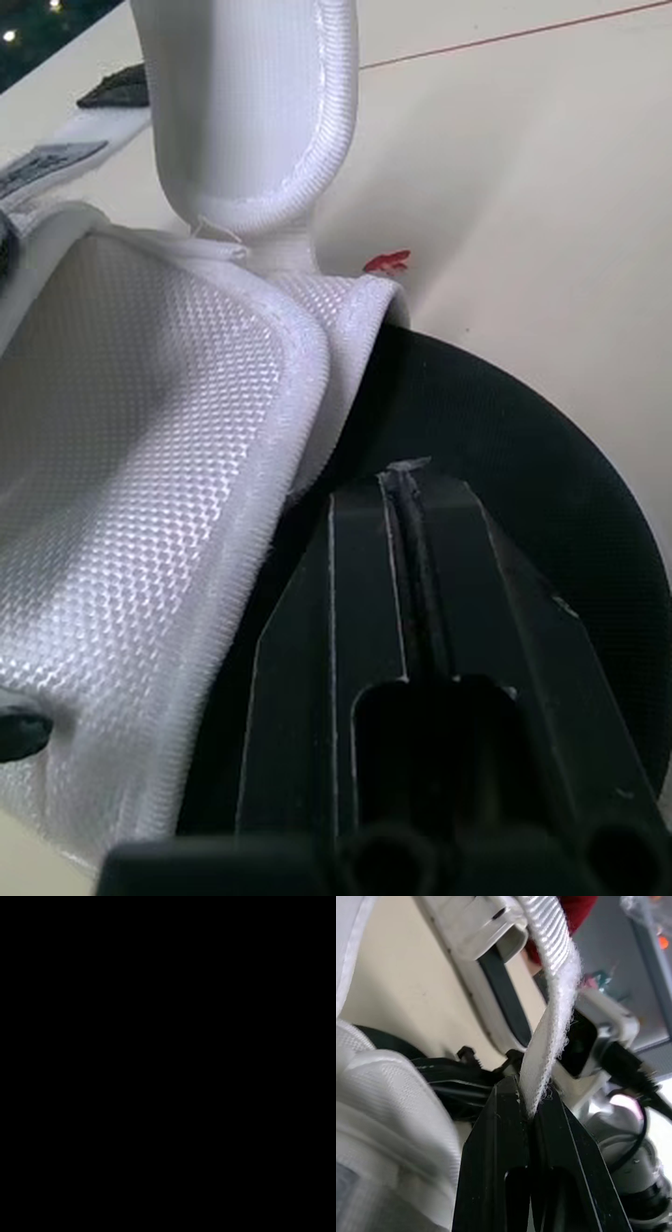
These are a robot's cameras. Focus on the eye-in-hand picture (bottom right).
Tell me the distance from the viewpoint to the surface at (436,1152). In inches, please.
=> 4.3 inches
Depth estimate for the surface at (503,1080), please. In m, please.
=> 0.085 meters
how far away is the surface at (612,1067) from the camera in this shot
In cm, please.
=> 15.8 centimeters
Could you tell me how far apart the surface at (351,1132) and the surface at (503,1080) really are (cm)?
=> 4.8 centimeters
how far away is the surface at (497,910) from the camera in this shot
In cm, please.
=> 27.9 centimeters
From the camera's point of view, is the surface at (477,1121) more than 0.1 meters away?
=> Nope
